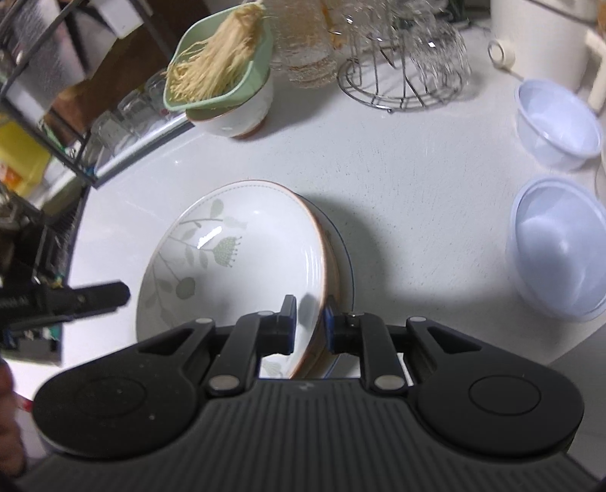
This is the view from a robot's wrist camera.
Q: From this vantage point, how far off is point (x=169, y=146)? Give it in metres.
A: 0.394
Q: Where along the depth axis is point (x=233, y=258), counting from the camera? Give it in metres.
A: 0.216
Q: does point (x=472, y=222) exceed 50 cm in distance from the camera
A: no
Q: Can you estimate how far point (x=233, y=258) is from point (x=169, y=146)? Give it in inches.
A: 11.5
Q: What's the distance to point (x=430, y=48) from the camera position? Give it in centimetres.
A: 21.1
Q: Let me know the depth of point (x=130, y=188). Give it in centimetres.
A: 38.5
